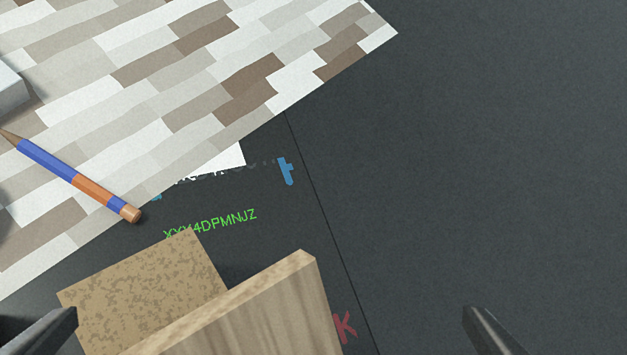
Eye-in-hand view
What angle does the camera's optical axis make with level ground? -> 59°.
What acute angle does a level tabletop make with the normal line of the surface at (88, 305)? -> 90°.
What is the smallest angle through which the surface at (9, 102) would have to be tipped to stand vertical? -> 0°.
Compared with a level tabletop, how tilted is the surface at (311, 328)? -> 41°.
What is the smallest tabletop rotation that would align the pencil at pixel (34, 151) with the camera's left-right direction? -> 29°.
